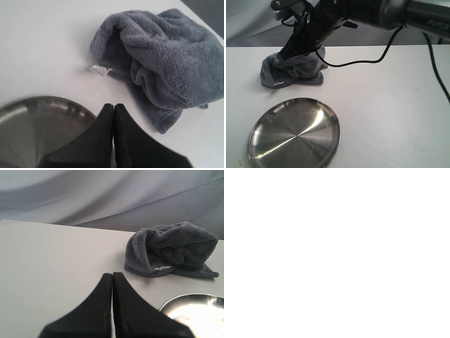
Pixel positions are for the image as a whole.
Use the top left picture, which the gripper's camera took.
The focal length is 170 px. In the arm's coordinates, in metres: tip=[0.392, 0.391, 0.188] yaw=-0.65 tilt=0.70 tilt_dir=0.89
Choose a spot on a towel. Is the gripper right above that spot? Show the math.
Towel: pixel (168, 59)
Going straight down, the gripper lands at: (106, 133)
Error right in the picture ~ 0.081 m
Error up in the picture ~ 0.095 m
Picture right, in the arm's axes = (cos(yaw), sin(yaw)) = (cos(-0.65), sin(-0.65)) = (0.796, -0.605)
Picture up, in the arm's axes = (-sin(yaw), cos(yaw)) = (0.605, 0.796)
Move = error right * picture right + error up * picture up = 0.081 * (0.796, -0.605) + 0.095 * (0.605, 0.796) = (0.122, 0.027) m
New position = tip + move = (0.392, 0.391) + (0.122, 0.027) = (0.514, 0.418) m
Length of the move = sqrt(0.122**2 + 0.027**2) = 0.125 m
Lined up (within 0.02 m)? 0.125 >= 0.02, so no
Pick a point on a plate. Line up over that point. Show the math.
Plate: pixel (31, 122)
Going straight down, the gripper lands at: (106, 133)
Error right in the picture ~ -0.134 m
Error up in the picture ~ 0.018 m
Picture right, in the arm's axes = (cos(yaw), sin(yaw)) = (cos(-0.65), sin(-0.65)) = (0.796, -0.605)
Picture up, in the arm's axes = (-sin(yaw), cos(yaw)) = (0.605, 0.796)
Move = error right * picture right + error up * picture up = -0.134 * (0.796, -0.605) + 0.018 * (0.605, 0.796) = (-0.096, 0.095) m
New position = tip + move = (0.392, 0.391) + (-0.096, 0.095) = (0.296, 0.486) m
Length of the move = sqrt((-0.096)**2 + 0.095**2) = 0.135 m
Lined up to begin with (within 0.02 m)? 0.135 >= 0.02, so no
